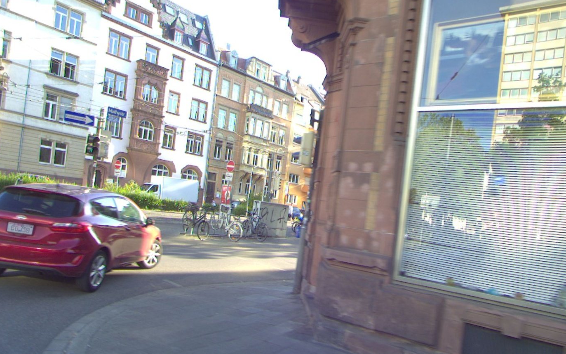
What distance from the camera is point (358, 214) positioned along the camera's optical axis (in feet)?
14.6

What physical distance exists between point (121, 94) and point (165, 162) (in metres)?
7.96

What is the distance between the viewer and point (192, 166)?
1907 inches

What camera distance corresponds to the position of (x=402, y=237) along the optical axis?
165 inches

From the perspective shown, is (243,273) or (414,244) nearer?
(414,244)

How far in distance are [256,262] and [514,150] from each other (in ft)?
28.3

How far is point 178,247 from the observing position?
1240 centimetres

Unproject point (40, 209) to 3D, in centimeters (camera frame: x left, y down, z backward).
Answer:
(324, 43, -551)

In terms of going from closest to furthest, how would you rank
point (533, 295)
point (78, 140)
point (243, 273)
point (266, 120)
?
point (533, 295) → point (243, 273) → point (78, 140) → point (266, 120)

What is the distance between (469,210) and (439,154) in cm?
66

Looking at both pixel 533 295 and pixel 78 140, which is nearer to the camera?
pixel 533 295

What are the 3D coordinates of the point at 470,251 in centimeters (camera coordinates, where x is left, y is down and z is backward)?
(-189, 72, -401)

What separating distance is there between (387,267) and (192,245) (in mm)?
10271

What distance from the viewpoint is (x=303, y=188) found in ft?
206

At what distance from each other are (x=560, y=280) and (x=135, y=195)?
28925mm

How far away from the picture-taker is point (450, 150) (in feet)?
14.1

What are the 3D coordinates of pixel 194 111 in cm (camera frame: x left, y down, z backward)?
(1033, -730, -4861)

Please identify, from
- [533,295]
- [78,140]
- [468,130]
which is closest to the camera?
[533,295]

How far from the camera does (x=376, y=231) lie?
14.1ft

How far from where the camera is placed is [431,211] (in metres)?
4.33

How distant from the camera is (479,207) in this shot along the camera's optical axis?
4.02m

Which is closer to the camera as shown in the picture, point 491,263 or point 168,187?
point 491,263

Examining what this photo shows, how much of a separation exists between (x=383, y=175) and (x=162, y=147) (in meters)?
43.6
